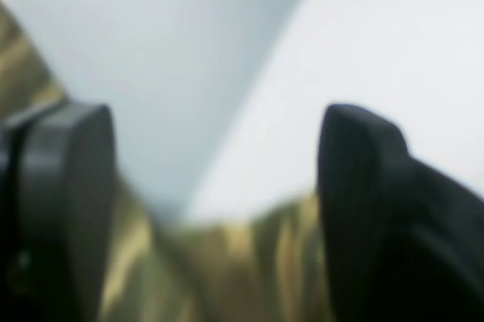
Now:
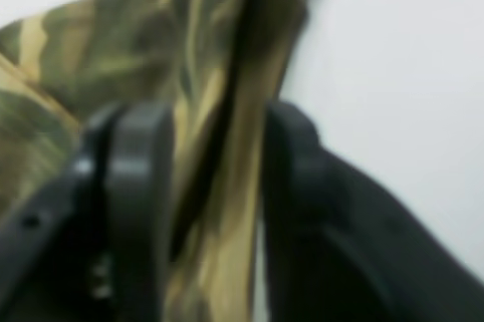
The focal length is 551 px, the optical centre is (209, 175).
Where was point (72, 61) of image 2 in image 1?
out of view
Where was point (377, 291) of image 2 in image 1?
on the gripper
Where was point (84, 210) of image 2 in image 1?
on the gripper
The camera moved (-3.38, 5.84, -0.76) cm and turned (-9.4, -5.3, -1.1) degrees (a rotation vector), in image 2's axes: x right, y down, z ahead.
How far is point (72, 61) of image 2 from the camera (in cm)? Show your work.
Same point in image 1: out of view, so can't triangulate
Depth ≈ 21.4 cm
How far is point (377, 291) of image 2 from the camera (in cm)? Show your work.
Same point in image 1: it moves with the camera, so can't triangulate
Depth ≈ 7.0 cm
